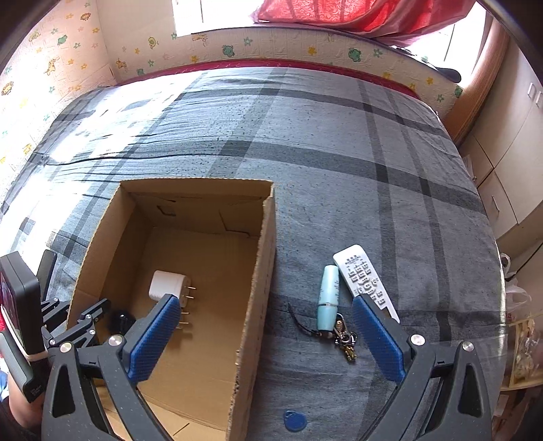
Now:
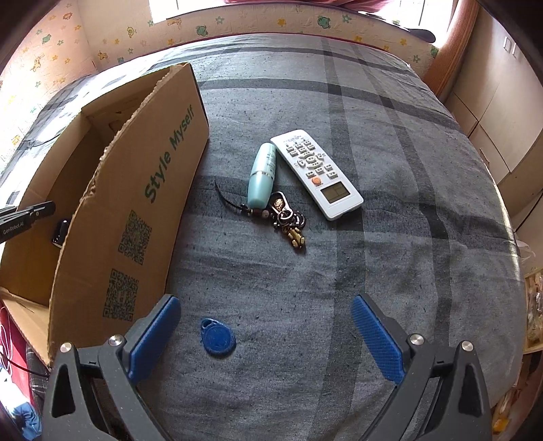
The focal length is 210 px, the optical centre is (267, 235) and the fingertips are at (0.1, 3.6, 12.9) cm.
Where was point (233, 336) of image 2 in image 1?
[306, 419]
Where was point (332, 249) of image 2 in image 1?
[373, 360]
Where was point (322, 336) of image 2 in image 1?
[359, 413]
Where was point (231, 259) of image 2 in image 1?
[305, 372]
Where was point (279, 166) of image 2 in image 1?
[339, 286]
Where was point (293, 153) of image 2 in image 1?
[354, 279]
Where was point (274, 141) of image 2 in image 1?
[337, 261]
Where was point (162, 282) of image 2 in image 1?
[251, 389]
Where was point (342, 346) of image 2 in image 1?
[370, 418]
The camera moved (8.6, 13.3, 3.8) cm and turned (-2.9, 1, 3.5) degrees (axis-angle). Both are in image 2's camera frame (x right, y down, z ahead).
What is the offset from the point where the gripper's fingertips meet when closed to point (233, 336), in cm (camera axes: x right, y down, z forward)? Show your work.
In image 1: (306, 419)
Lens distortion: too large to triangulate
Depth by eye ≈ 15.4 cm
Right of the camera ≈ -2.8 cm
Down from the camera ≈ 8.1 cm
Offset = (right, down, depth) − fingertips = (-2.8, 8.1, 15.4) − (0.1, 3.6, 12.9) = (-2.9, 4.5, 2.5) cm
Between the fingers? no
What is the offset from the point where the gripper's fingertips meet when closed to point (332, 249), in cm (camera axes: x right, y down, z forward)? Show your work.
In image 1: (373, 360)
Lens distortion: too large to triangulate
Depth by eye ≈ 18.8 cm
Right of the camera ≈ 6.0 cm
Down from the camera ≈ 1.3 cm
Offset = (right, down, depth) − fingertips = (6.0, 1.3, 18.8) − (0.1, 3.6, 12.9) = (5.9, -2.3, 5.9) cm
Between the fingers? no
